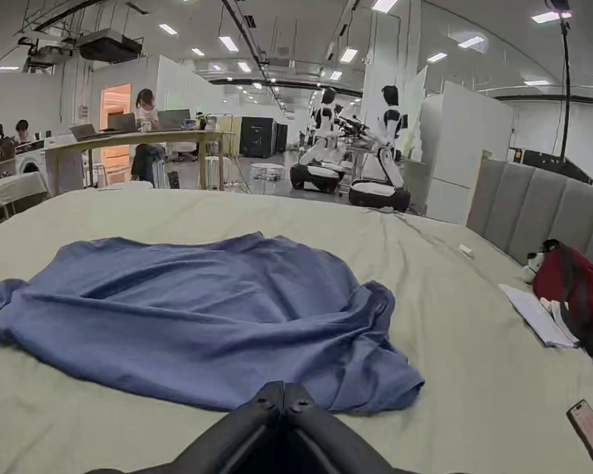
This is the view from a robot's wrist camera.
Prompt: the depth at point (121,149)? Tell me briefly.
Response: Roughly 218.8 inches.

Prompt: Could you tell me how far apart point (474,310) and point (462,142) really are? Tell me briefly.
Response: Estimated: 116.9 inches.

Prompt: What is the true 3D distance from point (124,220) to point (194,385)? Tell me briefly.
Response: Best guess: 24.1 inches.

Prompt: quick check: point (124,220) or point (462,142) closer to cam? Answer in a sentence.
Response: Point (124,220) is the nearer one.

